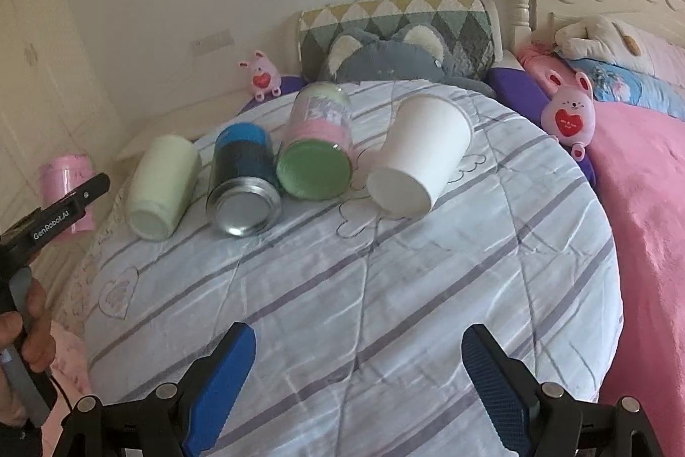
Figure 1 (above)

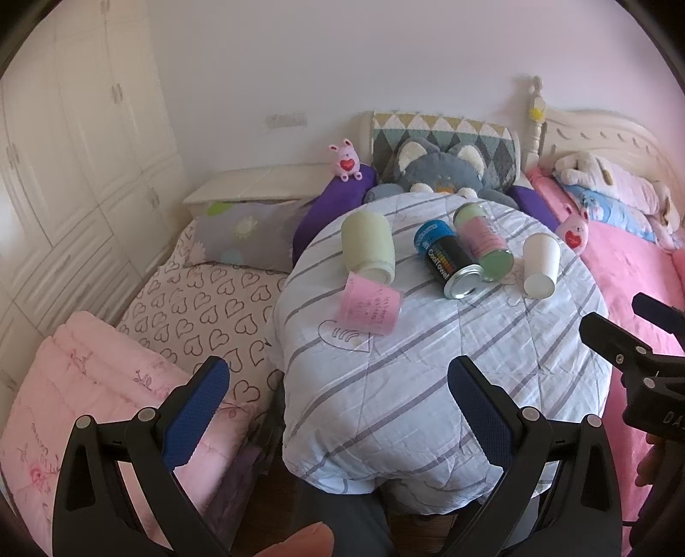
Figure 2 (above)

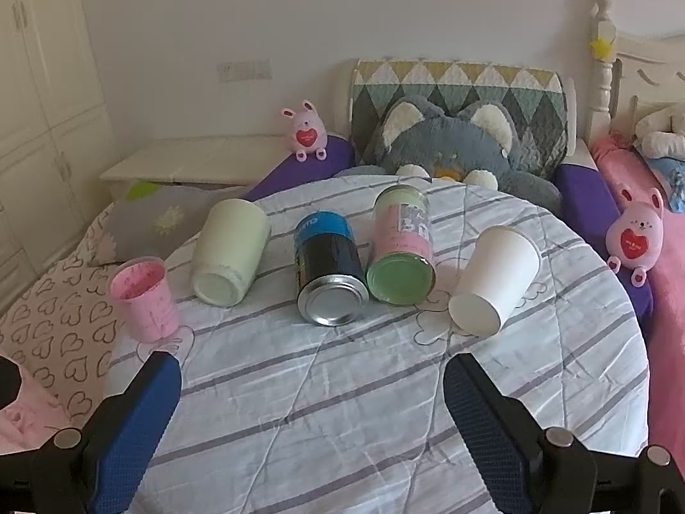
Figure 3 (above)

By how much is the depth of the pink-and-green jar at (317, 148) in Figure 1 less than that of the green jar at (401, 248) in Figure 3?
0.113 meters
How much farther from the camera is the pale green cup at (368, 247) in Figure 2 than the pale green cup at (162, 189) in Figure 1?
0.083 meters
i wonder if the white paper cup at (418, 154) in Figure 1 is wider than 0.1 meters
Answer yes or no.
no
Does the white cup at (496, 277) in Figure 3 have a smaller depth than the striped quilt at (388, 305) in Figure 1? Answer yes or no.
no
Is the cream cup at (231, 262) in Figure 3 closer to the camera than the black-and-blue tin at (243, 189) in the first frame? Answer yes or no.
no
